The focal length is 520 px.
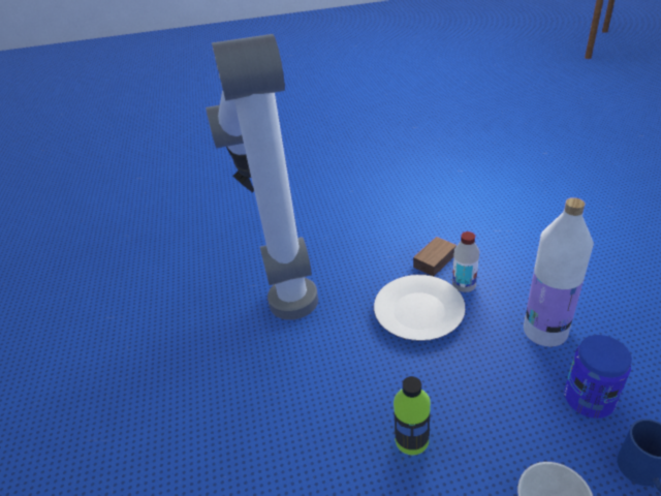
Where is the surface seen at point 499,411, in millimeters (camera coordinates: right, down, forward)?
(299, 289, 901)

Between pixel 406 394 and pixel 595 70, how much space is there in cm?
183.3

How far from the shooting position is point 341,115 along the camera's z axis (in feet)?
6.268

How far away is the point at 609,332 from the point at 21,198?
164.7cm

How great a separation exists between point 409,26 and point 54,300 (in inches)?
85.52

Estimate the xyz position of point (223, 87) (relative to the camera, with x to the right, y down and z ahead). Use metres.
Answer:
(-0.151, -0.230, 0.761)

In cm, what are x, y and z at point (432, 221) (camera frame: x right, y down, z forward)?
(26.9, -6.9, 135.4)

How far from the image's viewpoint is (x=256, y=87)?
774mm

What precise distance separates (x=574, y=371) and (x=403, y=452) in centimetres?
31.8

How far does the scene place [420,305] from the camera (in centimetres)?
111.7

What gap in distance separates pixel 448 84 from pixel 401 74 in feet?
0.730

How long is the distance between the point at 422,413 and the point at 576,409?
0.296 metres

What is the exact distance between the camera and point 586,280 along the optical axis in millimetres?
1127

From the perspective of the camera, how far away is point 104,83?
2373 mm

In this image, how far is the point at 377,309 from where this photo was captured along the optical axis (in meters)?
1.101

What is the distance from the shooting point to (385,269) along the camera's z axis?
122.7cm

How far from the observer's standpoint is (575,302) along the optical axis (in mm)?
935

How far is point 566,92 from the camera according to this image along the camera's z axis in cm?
189.8
